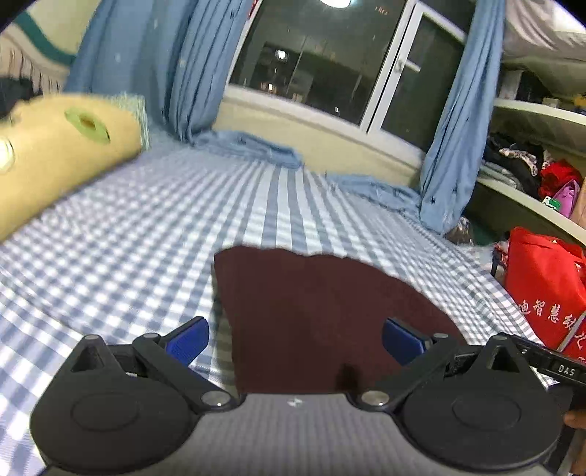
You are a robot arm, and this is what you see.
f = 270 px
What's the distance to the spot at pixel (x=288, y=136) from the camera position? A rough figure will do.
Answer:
Its depth is about 1275 mm.
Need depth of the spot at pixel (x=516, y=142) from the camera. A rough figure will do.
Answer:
It's about 976 mm away.
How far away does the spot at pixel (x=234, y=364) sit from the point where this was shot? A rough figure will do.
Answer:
I'd estimate 215 mm.
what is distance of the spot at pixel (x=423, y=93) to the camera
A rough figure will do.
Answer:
That's 1266 mm.
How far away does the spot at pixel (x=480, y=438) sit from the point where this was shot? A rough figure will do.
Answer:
That's 38 mm.
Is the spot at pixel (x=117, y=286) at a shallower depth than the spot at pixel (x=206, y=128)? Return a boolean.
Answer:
True
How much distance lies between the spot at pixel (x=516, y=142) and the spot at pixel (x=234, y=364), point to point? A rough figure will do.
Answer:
I get 1566 mm.
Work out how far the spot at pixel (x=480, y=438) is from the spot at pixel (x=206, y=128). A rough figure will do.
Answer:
That's roughly 1320 mm.
